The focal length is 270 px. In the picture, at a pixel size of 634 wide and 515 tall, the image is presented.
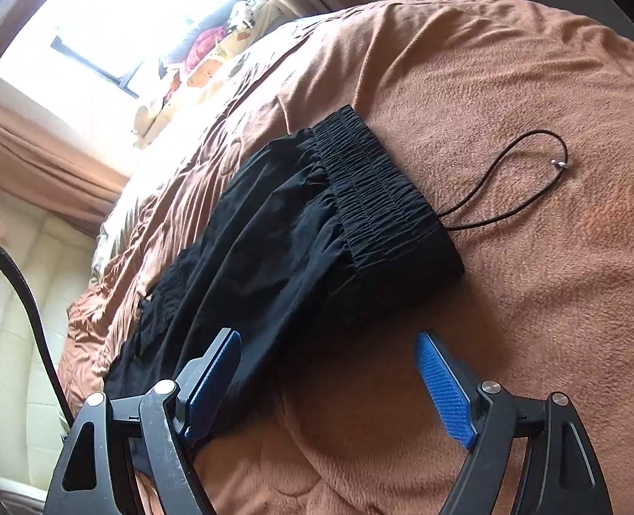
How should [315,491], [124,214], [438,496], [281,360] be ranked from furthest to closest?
[124,214] > [281,360] > [315,491] > [438,496]

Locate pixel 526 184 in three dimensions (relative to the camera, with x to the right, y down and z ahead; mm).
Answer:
(113, -42, 118)

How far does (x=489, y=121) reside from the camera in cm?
14.6

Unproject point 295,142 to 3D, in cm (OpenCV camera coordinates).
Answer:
(-1.9, -10.2, 23.5)

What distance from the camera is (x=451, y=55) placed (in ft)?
0.64

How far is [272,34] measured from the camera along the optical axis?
871 mm

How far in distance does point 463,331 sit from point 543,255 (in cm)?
5.5

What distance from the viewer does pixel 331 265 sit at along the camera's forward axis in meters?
0.14

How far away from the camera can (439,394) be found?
83 mm

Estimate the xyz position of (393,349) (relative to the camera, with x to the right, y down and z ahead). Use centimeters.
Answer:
(4.1, 4.9, 13.9)

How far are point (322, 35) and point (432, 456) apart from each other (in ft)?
1.71

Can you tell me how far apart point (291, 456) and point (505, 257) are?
6.75 inches

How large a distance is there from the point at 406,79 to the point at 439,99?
57 millimetres

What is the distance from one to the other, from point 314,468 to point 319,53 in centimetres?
44.4

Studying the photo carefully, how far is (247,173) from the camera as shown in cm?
25.7

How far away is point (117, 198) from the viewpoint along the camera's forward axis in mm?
1346

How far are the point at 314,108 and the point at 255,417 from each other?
0.32m

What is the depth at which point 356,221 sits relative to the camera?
0.15 meters

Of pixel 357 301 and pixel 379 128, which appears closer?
pixel 357 301

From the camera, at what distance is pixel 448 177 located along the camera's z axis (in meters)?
0.16

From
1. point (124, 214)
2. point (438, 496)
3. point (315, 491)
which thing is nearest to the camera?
point (438, 496)

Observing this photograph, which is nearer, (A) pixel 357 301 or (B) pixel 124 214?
(A) pixel 357 301
